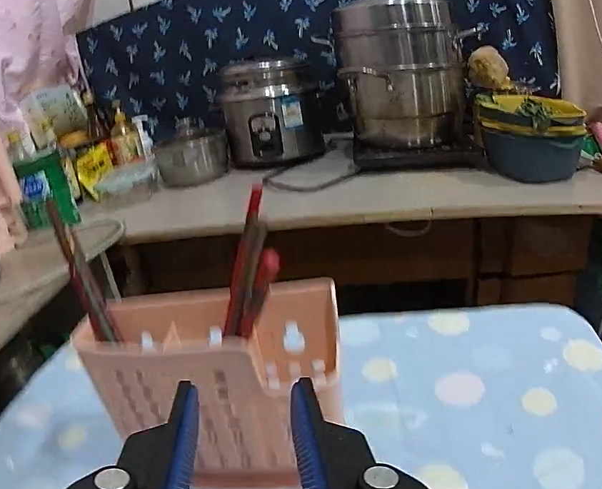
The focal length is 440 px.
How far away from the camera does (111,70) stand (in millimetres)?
1261

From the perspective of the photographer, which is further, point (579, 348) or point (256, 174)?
point (256, 174)

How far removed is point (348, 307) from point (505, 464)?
96.5 cm

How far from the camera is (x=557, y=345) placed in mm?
408

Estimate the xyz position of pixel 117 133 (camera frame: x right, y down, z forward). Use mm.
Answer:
(-511, -327, 1157)

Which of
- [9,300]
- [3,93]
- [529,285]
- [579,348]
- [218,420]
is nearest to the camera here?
[218,420]

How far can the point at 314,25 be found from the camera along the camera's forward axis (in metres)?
1.133

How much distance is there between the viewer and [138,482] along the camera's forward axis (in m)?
0.070

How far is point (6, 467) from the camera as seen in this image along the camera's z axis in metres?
0.334

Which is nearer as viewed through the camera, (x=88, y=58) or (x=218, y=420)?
(x=218, y=420)

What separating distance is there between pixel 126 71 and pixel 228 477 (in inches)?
51.35

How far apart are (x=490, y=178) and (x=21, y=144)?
1161mm

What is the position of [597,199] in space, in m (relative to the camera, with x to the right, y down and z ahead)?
(0.555, -0.096, 0.688)

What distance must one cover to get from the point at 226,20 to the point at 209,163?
0.473 metres

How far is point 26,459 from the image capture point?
346 millimetres

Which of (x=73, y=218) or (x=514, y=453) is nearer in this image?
(x=514, y=453)

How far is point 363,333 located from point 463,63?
30.06 inches

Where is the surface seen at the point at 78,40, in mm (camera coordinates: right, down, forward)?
(-699, -693, 1210)

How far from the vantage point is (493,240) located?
84.8 cm

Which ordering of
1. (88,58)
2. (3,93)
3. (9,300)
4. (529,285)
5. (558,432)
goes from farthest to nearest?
1. (88,58)
2. (3,93)
3. (529,285)
4. (9,300)
5. (558,432)

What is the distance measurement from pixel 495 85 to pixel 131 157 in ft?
3.186

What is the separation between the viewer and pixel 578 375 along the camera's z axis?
1.183 feet

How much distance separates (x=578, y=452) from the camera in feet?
0.923
